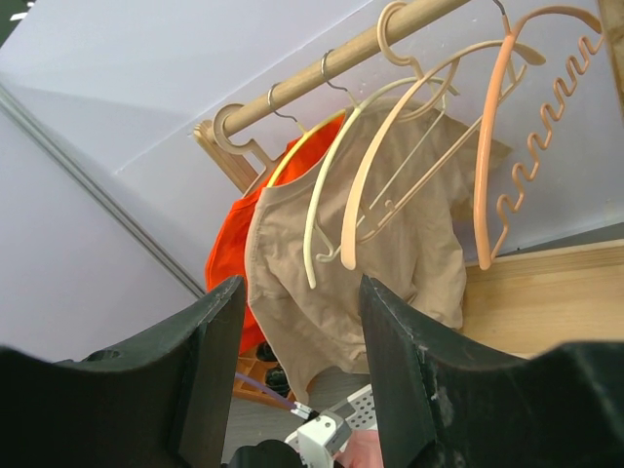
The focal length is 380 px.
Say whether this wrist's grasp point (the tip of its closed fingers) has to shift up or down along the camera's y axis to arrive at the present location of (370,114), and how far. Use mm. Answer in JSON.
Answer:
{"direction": "up", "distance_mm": 207}

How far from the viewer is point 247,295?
55.1 centimetres

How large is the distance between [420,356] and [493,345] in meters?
0.705

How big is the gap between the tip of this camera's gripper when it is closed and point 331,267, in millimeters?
435

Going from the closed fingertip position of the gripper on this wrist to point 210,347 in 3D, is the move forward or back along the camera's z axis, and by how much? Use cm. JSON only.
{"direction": "back", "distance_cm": 5.3}

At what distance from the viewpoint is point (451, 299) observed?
0.653m

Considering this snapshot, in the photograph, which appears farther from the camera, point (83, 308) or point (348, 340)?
point (83, 308)

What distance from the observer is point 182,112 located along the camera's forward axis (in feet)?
2.729

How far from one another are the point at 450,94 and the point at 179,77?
534 mm

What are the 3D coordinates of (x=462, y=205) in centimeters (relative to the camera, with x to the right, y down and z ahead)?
(28.6, -6.1, 69.9)

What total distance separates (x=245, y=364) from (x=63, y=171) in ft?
2.280

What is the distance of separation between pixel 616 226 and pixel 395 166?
0.488 metres

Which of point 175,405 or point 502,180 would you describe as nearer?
point 175,405

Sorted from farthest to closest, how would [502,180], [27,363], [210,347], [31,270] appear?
[31,270]
[502,180]
[210,347]
[27,363]

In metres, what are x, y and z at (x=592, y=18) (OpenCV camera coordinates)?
(0.396, -0.306, 0.527)

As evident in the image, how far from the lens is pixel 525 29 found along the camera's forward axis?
60.0 centimetres

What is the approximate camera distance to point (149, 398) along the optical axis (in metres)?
0.060

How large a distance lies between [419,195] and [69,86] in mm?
801

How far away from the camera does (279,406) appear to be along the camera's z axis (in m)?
0.864

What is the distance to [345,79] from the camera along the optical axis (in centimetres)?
71.0

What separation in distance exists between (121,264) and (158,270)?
11.4 cm

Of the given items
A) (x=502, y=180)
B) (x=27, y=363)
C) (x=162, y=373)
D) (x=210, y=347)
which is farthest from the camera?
(x=502, y=180)

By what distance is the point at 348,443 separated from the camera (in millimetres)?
493

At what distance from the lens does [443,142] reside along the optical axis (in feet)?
2.080

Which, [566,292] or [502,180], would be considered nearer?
[566,292]

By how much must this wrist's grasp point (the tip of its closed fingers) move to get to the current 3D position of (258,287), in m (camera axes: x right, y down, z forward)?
(-0.066, 0.052, 0.400)

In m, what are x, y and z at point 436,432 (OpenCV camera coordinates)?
(0.022, 0.034, 0.066)
